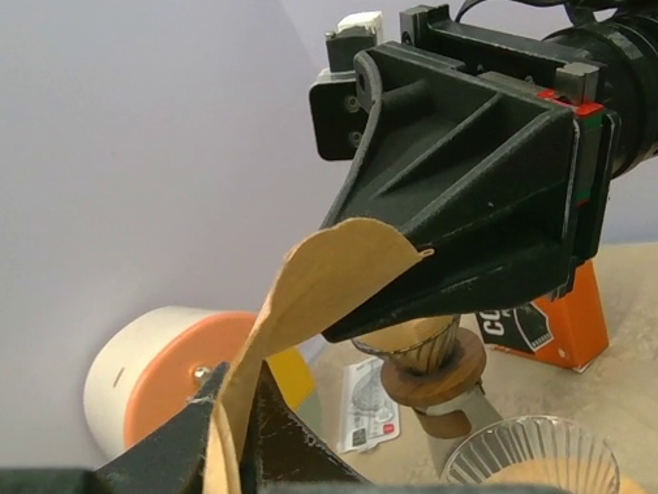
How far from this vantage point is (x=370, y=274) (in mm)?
142

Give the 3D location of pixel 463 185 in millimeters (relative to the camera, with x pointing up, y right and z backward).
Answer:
(16, 34, -150)

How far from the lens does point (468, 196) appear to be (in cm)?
15.0

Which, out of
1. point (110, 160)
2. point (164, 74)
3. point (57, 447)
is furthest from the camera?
point (164, 74)

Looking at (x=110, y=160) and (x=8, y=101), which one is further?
(x=110, y=160)

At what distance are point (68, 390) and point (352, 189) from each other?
0.619 m

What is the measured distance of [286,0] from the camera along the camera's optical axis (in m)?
0.956

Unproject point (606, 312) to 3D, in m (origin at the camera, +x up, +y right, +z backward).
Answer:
(-0.079, 0.331, -0.702)

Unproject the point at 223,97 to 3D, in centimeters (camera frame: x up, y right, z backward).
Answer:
(22.5, -16.1, -84.5)

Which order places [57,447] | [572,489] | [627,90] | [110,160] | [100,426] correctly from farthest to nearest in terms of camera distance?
1. [110,160]
2. [57,447]
3. [100,426]
4. [572,489]
5. [627,90]

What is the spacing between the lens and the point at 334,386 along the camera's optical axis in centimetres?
81.7

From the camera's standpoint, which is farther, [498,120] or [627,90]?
[627,90]

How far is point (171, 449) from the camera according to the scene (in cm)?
8.4

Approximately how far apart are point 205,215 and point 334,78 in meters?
0.568

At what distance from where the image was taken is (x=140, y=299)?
2.390 ft

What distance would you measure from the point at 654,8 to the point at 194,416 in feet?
0.712

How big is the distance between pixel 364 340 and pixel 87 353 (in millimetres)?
389

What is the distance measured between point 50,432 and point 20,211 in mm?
268

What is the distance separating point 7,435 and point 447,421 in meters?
0.493

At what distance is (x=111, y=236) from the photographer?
2.317ft

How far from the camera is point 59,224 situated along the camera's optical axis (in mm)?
660

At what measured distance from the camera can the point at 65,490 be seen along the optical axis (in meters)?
0.031

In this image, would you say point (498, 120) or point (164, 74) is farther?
point (164, 74)
